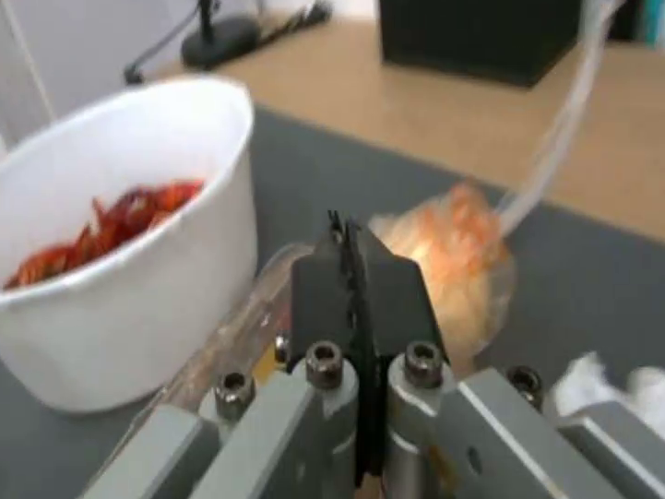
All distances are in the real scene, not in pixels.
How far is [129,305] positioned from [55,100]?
34.01 inches

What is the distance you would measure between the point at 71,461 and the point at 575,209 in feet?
1.20

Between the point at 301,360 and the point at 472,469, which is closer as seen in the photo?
the point at 472,469

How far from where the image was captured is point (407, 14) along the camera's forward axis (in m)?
0.57

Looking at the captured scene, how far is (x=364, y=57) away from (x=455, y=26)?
5.50 inches

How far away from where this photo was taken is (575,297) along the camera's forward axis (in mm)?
282

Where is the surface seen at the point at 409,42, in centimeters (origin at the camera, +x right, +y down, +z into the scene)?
(9.8, -20.2, 58.9)

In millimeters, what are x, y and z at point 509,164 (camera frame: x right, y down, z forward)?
(152, -55, 397)

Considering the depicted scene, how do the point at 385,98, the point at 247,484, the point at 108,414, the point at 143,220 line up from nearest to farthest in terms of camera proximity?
the point at 247,484, the point at 108,414, the point at 143,220, the point at 385,98

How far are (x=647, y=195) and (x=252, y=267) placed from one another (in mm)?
288

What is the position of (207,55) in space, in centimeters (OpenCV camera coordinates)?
(-20.8, -24.0, 72.8)

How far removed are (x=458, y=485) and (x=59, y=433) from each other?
0.963 feet

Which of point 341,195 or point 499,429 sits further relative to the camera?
point 341,195

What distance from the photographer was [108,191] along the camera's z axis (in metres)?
0.42

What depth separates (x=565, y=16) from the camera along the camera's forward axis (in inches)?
20.05

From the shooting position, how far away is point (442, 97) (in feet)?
1.68

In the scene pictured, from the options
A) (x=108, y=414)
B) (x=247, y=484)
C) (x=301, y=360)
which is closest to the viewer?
(x=247, y=484)

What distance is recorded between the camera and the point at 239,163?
0.29 meters

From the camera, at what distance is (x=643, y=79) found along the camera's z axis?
1.432 ft

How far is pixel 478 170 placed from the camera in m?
0.40

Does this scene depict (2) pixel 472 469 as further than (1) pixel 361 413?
No

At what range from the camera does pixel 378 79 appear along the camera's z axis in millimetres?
578

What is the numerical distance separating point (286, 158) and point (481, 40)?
0.807ft
